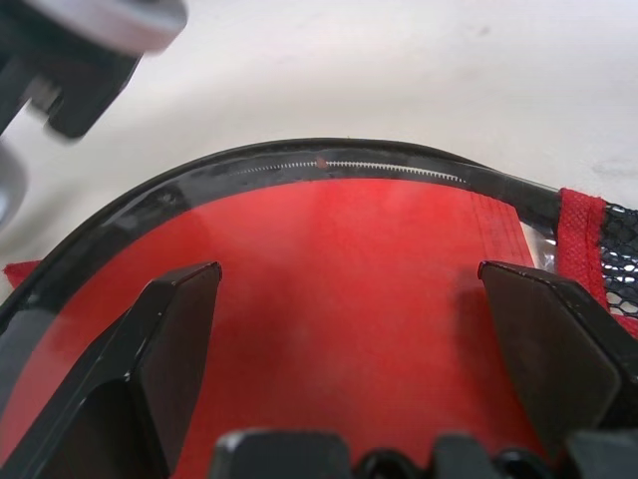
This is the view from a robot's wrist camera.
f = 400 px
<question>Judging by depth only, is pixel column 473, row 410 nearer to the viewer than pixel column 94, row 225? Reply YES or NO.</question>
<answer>YES</answer>
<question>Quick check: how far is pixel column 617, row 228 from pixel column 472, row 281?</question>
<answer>44 millimetres</answer>
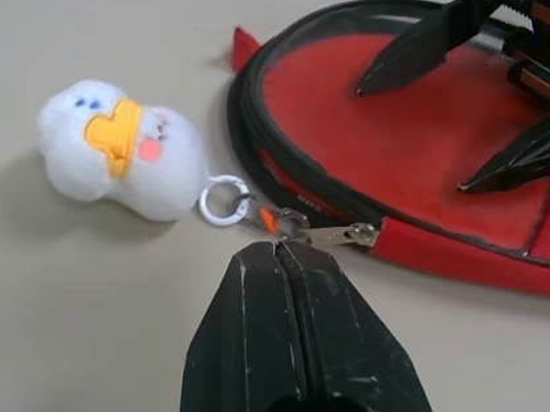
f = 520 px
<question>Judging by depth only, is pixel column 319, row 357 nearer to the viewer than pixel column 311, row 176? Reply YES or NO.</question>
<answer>YES</answer>
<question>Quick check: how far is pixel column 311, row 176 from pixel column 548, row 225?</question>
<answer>96 millimetres</answer>
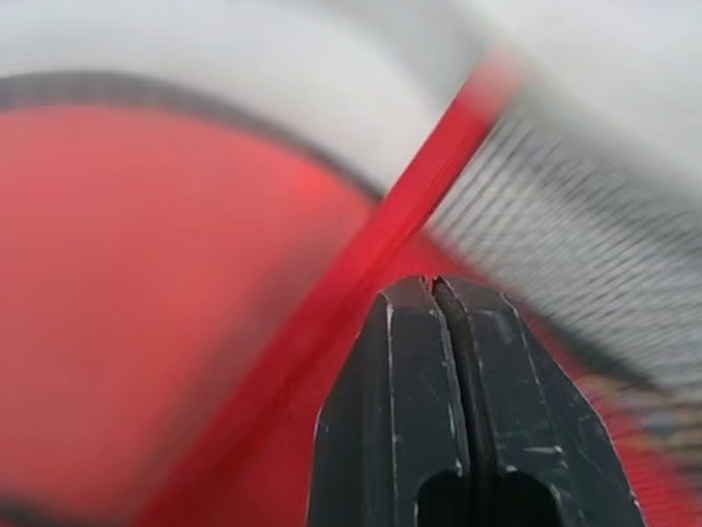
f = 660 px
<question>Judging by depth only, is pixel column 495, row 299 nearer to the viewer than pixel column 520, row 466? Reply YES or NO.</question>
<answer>NO</answer>
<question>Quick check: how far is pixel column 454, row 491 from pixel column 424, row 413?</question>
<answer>8 millimetres</answer>
